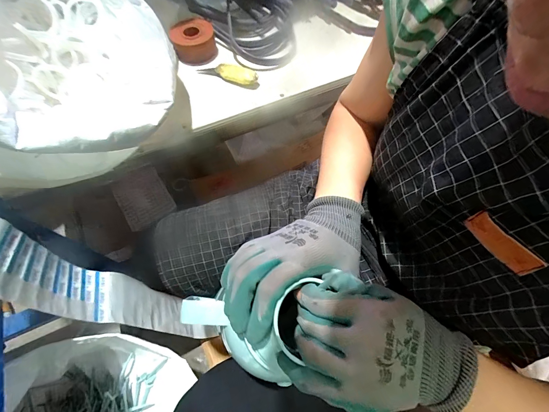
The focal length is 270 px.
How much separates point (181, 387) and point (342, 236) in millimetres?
551

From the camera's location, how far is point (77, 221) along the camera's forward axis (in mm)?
1076

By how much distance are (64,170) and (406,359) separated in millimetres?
487

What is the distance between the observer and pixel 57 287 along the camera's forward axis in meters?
0.48

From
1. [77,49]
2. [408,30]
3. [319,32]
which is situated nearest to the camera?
[408,30]

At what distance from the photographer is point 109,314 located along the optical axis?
52.6 centimetres

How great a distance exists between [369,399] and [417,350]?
0.05m

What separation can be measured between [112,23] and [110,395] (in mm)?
767

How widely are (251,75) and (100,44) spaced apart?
0.29m

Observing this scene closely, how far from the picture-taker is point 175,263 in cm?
40.5

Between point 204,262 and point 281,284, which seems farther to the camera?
point 204,262

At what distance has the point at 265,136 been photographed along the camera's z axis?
89.5 centimetres

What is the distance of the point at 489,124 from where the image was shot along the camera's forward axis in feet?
0.65

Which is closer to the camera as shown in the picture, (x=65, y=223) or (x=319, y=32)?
(x=319, y=32)

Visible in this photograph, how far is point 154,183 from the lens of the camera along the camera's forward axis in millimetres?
1118

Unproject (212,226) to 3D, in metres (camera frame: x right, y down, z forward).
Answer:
(-0.096, 0.031, 0.427)

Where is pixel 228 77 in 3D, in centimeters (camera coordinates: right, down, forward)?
(-10.4, -29.1, 61.6)

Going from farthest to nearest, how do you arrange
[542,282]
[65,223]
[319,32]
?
[65,223] → [319,32] → [542,282]

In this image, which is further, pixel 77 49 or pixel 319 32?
pixel 319 32

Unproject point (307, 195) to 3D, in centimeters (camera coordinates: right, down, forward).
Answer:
(5.5, -1.7, 45.5)

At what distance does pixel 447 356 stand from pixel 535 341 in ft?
0.21

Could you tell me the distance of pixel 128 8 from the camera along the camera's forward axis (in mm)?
490

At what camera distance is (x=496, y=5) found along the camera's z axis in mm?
177
